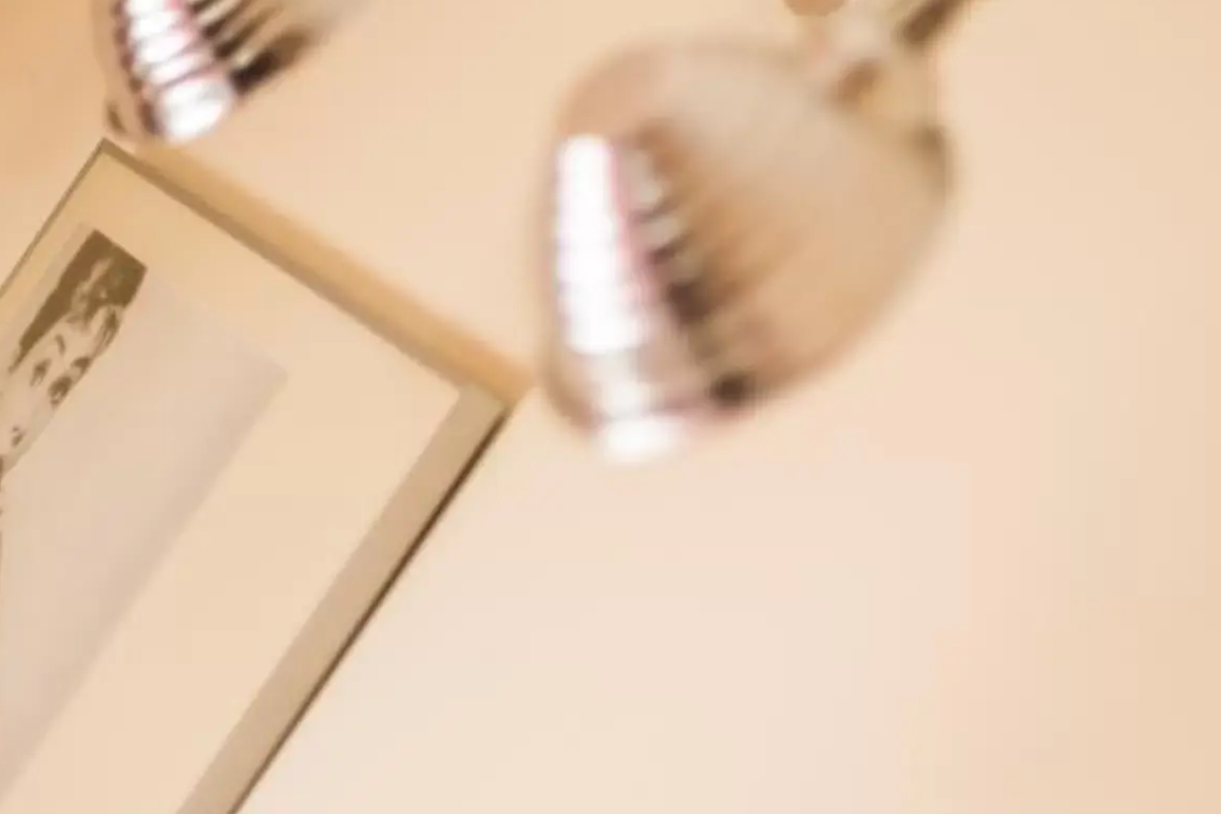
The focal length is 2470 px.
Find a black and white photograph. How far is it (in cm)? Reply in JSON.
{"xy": [113, 585], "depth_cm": 112.9}
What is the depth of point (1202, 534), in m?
0.721
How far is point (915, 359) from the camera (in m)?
0.834
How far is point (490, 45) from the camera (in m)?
1.082
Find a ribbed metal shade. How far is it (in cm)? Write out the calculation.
Position in the image: (730, 227)
Endpoints: (556, 401), (901, 50)
Apparent size = √((901 − 556)² + (401 − 50)²) = 492 px
True size ≈ 11.1 cm
Distance from the camera = focal length × true size / apparent size = 2470 × 11.1 / 492 = 55.7 cm
